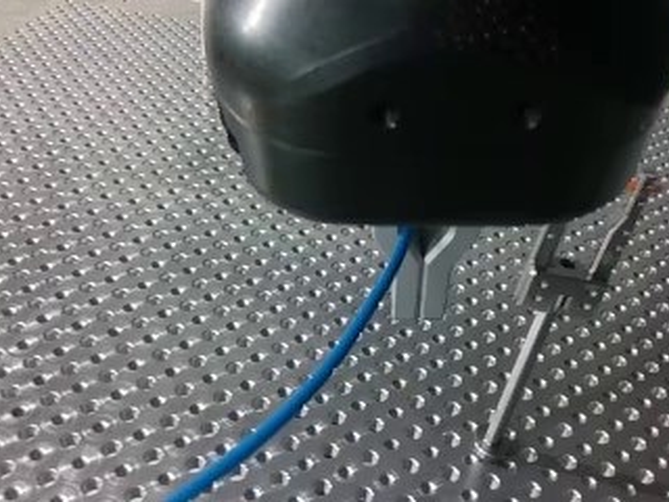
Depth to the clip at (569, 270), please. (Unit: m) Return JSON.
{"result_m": 0.238}
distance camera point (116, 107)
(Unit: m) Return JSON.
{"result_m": 0.561}
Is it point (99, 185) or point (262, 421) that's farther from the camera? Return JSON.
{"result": "point (99, 185)"}
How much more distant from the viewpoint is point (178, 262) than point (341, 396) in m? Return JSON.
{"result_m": 0.075}
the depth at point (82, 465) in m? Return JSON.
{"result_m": 0.298}
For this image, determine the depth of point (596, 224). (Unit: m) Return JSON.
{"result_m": 0.492}
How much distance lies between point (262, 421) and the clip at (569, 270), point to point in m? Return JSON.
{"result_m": 0.170}
